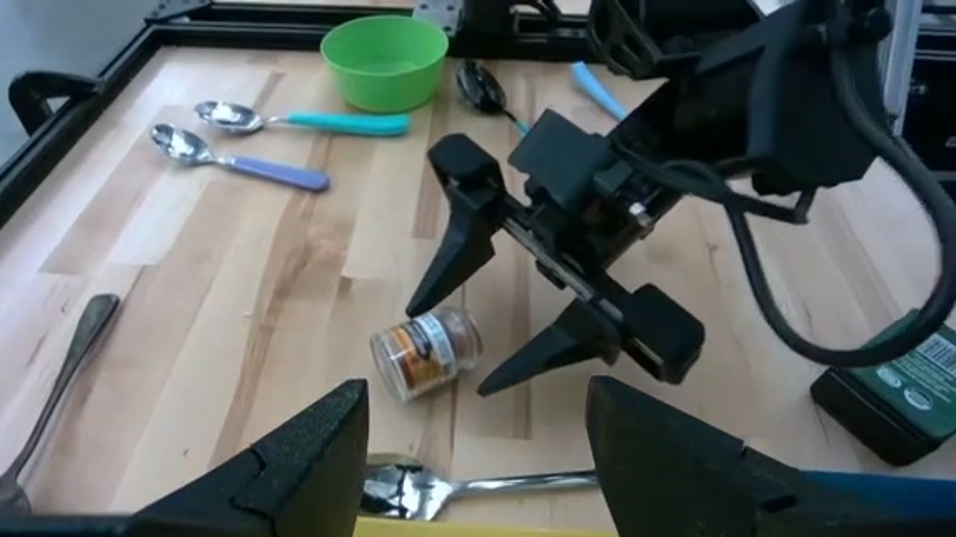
Which side would I find the jar on relative to my fingers, left or right?
a. right
b. left

b. left

Still short of the jar after the jaws advance 20 inches straight ahead?
a. Yes
b. No

b. No

